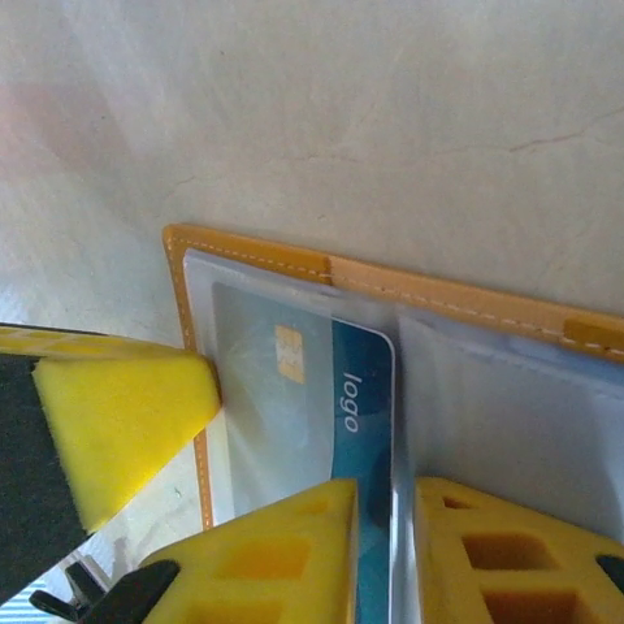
What distance along the pointing axis separates the jaws from the pocketed blue credit card at pixel (307, 391) in cm?
1.9
I need to point straight at the pocketed blue credit card at pixel (307, 391). How much left/right, how much up/down in cm? Count right and down as positive.
(-1.6, -1.2)
